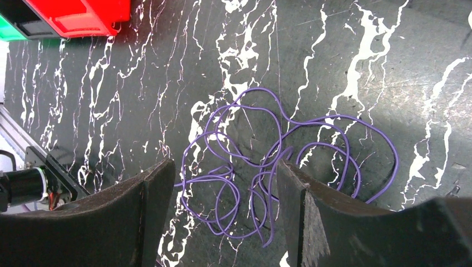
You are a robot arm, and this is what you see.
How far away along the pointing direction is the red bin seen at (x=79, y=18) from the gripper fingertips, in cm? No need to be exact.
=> 22 cm.
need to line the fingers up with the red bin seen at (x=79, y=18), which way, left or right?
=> Left.
